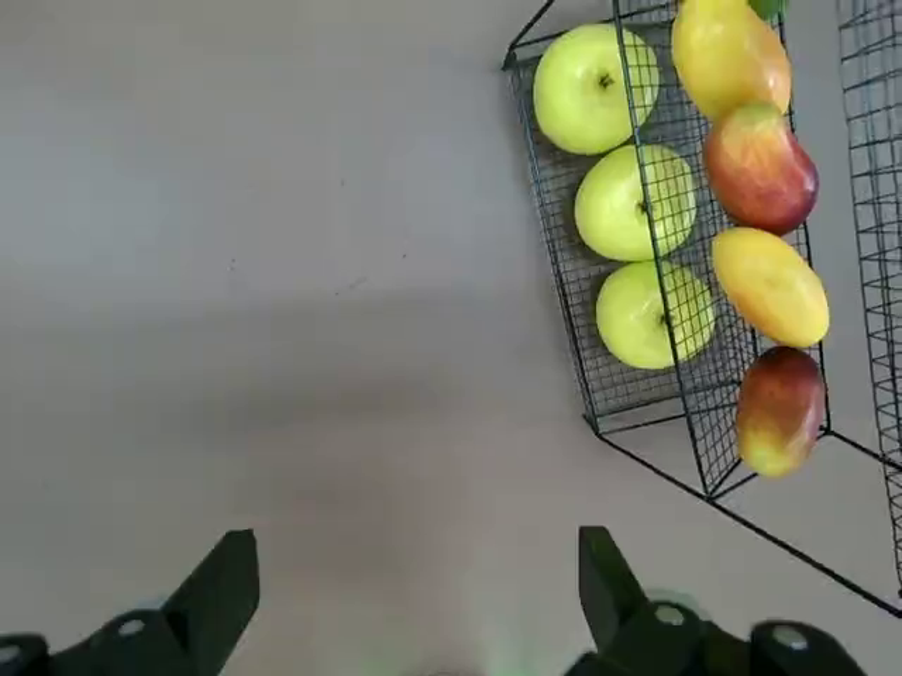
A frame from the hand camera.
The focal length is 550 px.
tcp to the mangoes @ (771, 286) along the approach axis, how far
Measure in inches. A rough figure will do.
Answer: approx. 9 inches
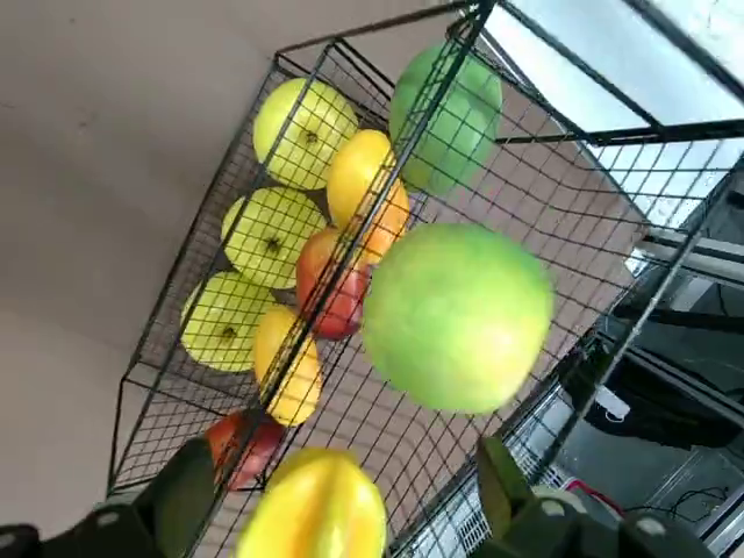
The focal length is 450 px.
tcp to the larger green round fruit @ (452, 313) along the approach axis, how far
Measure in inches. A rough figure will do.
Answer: approx. 2 inches
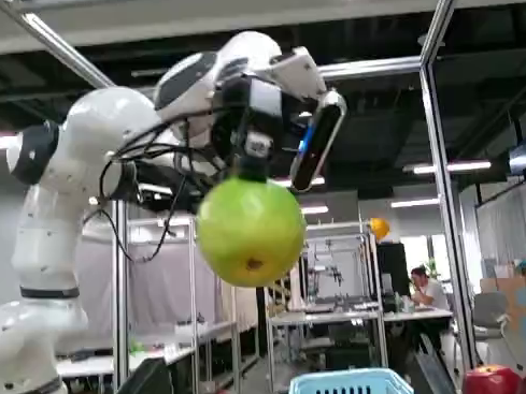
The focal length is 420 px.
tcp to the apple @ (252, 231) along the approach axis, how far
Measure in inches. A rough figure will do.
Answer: approx. 7 inches
